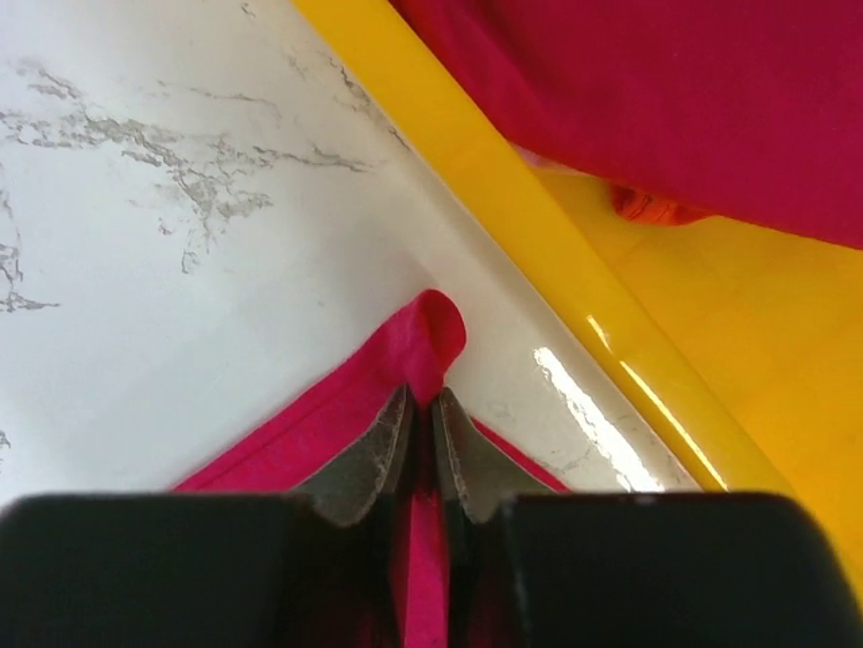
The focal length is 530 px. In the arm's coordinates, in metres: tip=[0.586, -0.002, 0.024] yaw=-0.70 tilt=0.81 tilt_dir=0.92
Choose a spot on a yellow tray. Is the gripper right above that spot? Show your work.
Yellow tray: pixel (720, 320)
Spot straight below the gripper: (422, 398)
Error right in the image: about 0.084 m
Error up in the image: about 0.021 m
Image right, in the arm's axes = (cos(yaw), sin(yaw)) = (cos(-0.70), sin(-0.70)) = (0.765, -0.644)
Image up, in the arm's axes = (-sin(yaw), cos(yaw)) = (0.644, 0.765)
Move = error right * image right + error up * image up = 0.084 * (0.765, -0.644) + 0.021 * (0.644, 0.765) = (0.078, -0.038) m
Goal = tip + move = (0.586, -0.002) + (0.078, -0.038) = (0.664, -0.040) m
Length of the move = sqrt(0.078^2 + (-0.038)^2) = 0.087 m
Lined up (within 0.02 m)? 0.087 >= 0.02, so no
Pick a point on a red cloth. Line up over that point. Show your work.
Red cloth: pixel (720, 107)
Spot straight below the gripper: (422, 398)
Error right in the image: about 0.059 m
Error up in the image: about 0.064 m
Image right, in the arm's axes = (cos(yaw), sin(yaw)) = (cos(-0.70), sin(-0.70)) = (0.765, -0.644)
Image up, in the arm's axes = (-sin(yaw), cos(yaw)) = (0.644, 0.765)
Move = error right * image right + error up * image up = 0.059 * (0.765, -0.644) + 0.064 * (0.644, 0.765) = (0.086, 0.011) m
Goal = tip + move = (0.586, -0.002) + (0.086, 0.011) = (0.672, 0.009) m
Length of the move = sqrt(0.086^2 + 0.011^2) = 0.087 m
Lined up to begin with (within 0.02 m)? 0.087 >= 0.02, so no
